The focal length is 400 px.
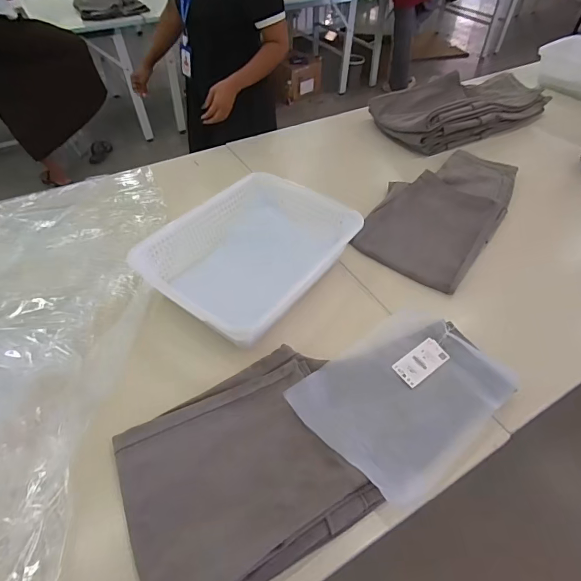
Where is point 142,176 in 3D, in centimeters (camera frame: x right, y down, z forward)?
(-42.7, -32.9, 115.9)

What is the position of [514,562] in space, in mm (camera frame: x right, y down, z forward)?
(890, 1083, 1600)

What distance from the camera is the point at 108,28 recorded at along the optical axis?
6.590ft

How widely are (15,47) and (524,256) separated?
2332 mm

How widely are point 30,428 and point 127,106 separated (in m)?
2.352

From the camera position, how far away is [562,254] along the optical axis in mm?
1594

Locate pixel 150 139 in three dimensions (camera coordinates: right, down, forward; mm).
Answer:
(-854, -923, 2453)

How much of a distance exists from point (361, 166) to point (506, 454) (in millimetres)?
1443

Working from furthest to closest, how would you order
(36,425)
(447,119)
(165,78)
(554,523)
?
(165,78) → (554,523) → (447,119) → (36,425)

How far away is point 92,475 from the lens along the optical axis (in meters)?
0.634

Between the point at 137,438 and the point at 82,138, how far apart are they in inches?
86.70

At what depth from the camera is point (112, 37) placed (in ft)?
6.716

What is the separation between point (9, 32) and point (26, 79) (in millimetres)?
176

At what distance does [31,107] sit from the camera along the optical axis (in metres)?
1.835

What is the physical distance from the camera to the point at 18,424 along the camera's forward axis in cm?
65.9

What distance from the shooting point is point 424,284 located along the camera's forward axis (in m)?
0.902

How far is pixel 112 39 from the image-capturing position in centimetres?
204.6

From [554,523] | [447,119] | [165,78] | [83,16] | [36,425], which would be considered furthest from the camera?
[165,78]

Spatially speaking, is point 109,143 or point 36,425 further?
point 109,143

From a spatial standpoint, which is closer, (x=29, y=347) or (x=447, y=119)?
(x=29, y=347)

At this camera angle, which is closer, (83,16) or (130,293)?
(130,293)

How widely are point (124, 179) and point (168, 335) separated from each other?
0.569m

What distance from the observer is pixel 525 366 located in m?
1.898
